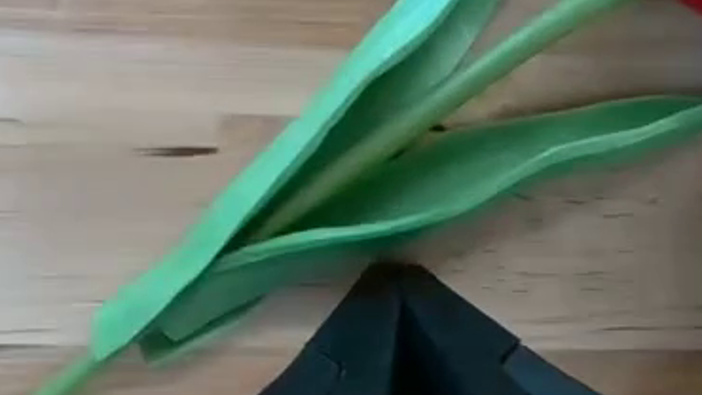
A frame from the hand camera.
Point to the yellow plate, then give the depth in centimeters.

I can't see the yellow plate here.

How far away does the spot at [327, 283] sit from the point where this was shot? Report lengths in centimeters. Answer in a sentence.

Seen from the camera, the spot at [327, 283] lies at a depth of 10.5 cm.

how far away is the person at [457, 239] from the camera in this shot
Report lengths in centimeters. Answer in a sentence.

I don't see any person in this image.

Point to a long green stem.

[484, 61]

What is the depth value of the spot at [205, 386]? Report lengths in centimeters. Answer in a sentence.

The spot at [205, 386] is at a depth of 11.2 cm.

